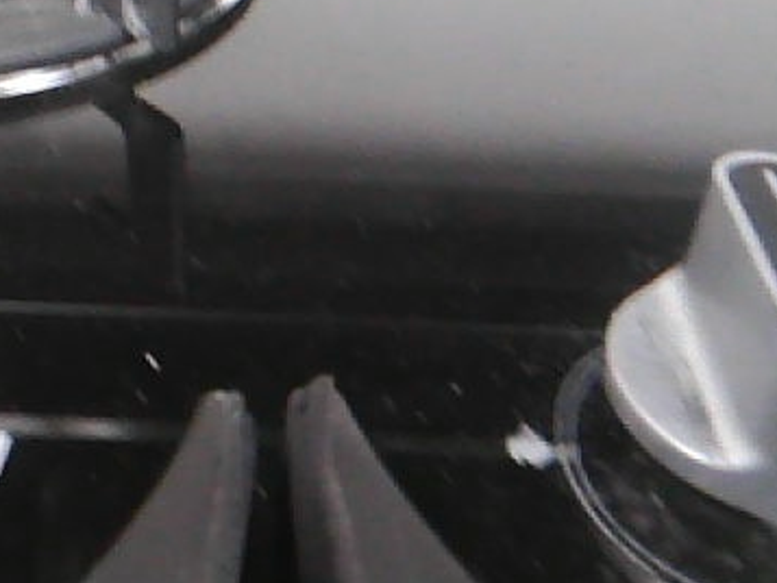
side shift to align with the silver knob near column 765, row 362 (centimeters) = 6.4 to the right
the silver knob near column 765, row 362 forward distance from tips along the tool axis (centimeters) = 2.2
